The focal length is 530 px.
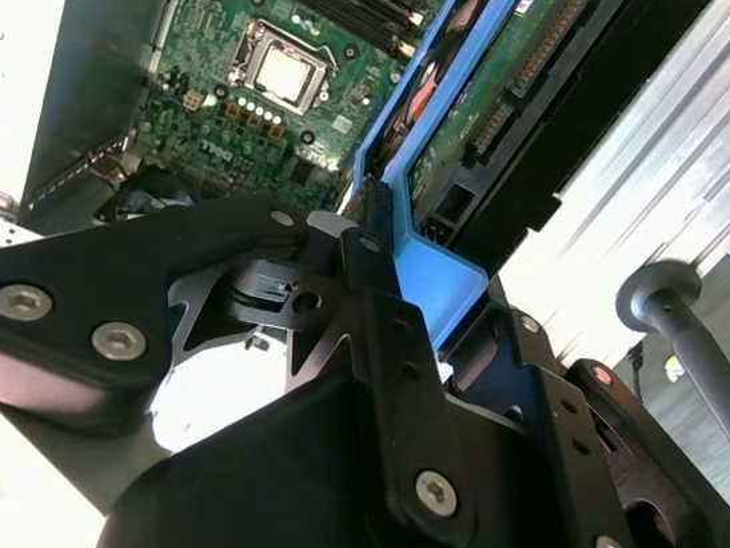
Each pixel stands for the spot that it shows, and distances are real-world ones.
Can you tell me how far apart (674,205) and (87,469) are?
0.51 metres

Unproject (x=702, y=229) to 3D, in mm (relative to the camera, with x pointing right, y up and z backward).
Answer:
(312, 41, -474)

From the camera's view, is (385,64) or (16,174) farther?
(385,64)

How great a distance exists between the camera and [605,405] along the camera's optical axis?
0.350 ft

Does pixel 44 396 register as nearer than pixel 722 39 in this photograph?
Yes

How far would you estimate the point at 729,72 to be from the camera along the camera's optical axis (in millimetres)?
402

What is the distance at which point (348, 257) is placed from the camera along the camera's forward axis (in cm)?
10.8

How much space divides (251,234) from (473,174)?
0.183 ft

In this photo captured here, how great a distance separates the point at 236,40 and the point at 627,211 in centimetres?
36.0

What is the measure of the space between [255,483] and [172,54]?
411 mm

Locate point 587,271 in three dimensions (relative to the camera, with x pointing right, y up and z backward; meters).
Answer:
(0.215, 0.002, -0.501)

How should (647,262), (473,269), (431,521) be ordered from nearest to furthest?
(431,521), (473,269), (647,262)

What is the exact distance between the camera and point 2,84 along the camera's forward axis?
27.8cm

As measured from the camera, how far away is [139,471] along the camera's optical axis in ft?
0.22

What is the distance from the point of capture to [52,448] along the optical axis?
63mm

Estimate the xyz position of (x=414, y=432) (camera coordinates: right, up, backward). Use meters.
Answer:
(0.007, -0.021, -0.070)

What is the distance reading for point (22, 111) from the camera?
28.5 cm

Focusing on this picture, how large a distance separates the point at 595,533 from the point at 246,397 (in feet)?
1.87

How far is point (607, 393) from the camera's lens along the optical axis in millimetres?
108

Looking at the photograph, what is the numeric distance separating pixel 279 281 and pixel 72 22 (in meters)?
0.25

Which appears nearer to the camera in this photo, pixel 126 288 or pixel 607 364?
pixel 126 288

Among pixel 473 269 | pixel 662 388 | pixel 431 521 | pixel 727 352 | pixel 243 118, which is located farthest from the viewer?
pixel 662 388

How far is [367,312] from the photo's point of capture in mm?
89
